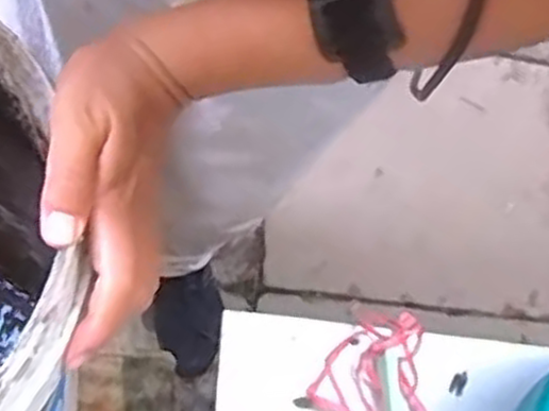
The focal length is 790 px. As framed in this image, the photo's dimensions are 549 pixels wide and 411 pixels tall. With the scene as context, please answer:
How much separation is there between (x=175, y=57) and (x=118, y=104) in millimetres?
38

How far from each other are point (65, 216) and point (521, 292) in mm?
1052

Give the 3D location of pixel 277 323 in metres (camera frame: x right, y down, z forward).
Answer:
(-0.002, 0.117, 0.808)

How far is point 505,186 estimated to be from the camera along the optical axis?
1351mm

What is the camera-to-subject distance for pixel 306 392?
79.1 centimetres

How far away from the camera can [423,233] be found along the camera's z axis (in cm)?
130.5

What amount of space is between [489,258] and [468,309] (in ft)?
0.32

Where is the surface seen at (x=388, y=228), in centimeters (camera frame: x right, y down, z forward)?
(16.9, 3.4, 129.5)

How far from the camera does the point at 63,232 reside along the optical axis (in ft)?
1.11

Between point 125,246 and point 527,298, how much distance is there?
102.8 centimetres

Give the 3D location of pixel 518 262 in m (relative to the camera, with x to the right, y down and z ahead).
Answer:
(0.361, 0.085, 1.306)

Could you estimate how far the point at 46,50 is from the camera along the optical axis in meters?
0.56

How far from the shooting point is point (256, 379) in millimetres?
788

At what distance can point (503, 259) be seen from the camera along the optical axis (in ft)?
4.29

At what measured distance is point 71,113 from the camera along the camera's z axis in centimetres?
34.8

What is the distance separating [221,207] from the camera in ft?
2.59
